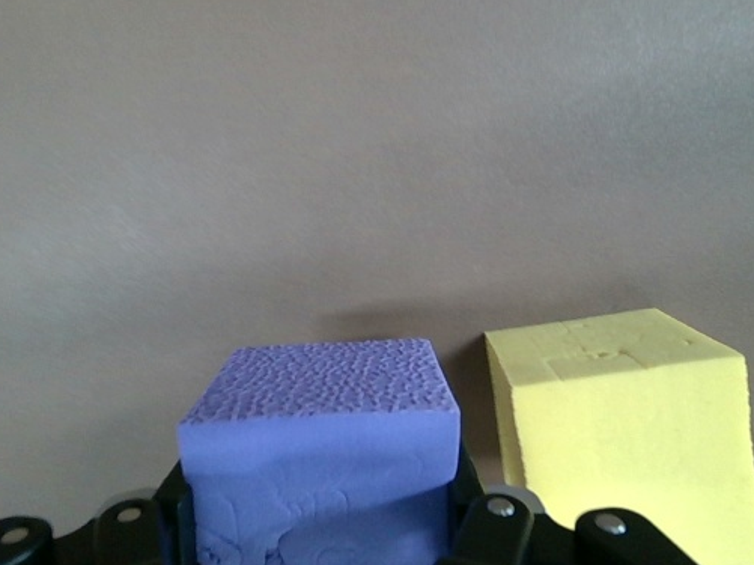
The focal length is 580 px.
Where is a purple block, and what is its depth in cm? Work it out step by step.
Location: (319, 448)
Endpoints: (184, 471), (455, 466)
Size in the image = √((455 - 184)² + (471 - 466)²) = 271 px
Actual size ≈ 5.7 cm
Distance from the camera = focal length · actual size / size in the image = 580 · 5.7 / 271 = 12.2 cm
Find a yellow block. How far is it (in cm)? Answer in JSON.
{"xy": [623, 409], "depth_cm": 15.2}
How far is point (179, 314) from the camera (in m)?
0.222
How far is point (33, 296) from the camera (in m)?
0.226
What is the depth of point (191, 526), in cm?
12.6
